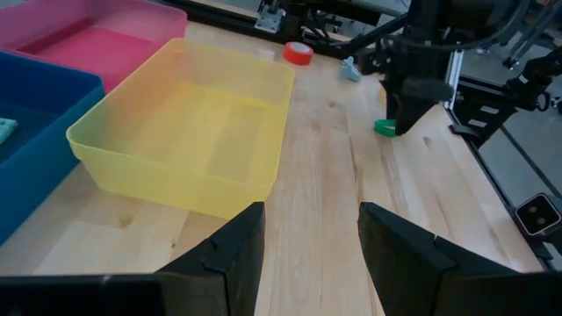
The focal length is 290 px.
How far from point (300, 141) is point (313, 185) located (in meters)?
0.081

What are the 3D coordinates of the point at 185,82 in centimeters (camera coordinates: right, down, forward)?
(-15.3, -12.4, 44.5)

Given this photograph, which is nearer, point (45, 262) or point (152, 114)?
point (45, 262)

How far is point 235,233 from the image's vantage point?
77 mm

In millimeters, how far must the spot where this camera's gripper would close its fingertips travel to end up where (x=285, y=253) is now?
181

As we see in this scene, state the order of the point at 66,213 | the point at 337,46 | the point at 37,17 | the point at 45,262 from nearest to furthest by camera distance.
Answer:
1. the point at 45,262
2. the point at 66,213
3. the point at 37,17
4. the point at 337,46

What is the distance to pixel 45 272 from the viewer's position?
0.219m

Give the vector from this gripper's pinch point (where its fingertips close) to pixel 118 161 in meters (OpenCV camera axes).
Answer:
(-0.148, -0.018, 0.128)

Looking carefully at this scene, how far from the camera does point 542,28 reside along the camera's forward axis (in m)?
3.555

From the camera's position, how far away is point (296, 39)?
0.654m

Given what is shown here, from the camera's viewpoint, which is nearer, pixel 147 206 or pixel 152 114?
pixel 147 206

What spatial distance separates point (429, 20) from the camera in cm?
37.0

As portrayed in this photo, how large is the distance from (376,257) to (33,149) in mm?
269

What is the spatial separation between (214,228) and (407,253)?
9.20 inches

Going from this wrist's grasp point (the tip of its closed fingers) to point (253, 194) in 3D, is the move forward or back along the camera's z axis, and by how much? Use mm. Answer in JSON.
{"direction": "forward", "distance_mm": 141}

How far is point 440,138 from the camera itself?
50.3 cm

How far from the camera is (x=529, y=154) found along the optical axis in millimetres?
2301

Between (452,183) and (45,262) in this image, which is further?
(452,183)

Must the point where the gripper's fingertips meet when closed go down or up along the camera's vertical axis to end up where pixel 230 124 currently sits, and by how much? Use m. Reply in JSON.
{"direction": "up", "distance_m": 0.071}

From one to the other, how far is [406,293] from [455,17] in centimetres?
38.7

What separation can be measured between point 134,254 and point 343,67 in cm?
50.9

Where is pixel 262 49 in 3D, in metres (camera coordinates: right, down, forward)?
(-0.043, -0.239, 0.607)

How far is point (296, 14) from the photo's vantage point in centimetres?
64.2

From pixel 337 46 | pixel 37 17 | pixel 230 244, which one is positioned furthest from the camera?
pixel 337 46

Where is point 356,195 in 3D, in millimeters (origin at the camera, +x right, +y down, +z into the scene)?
(91, 43, 355)

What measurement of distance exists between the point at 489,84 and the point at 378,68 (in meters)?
0.502

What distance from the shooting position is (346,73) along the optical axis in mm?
587
